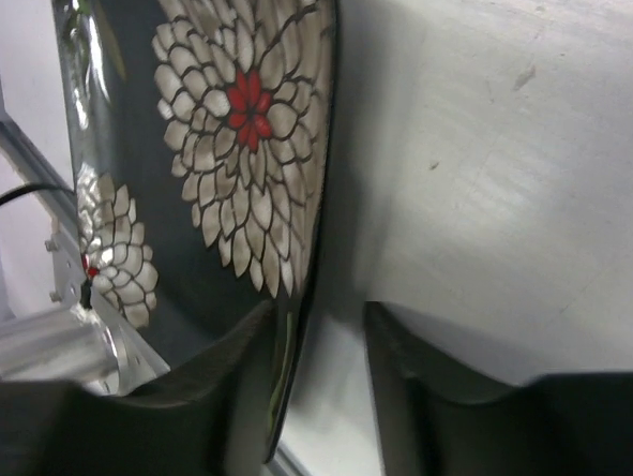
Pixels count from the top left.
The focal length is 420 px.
1. Ranking pixel (422, 11) and pixel (292, 332) by distance from the camera, which comes out farther?
pixel (292, 332)
2. From where the camera stands, is pixel (493, 197) or pixel (117, 330) closer?
pixel (493, 197)
3. Pixel (368, 64) vs pixel (221, 310): is the first one nearer the camera?
yes
4. Please compute the straight-line distance between pixel (411, 301) and pixel (368, 64).
75 mm
5. Depth reading at pixel (411, 301)?
136 mm
6. Pixel (221, 310) from pixel (292, 332), distance?
63 mm
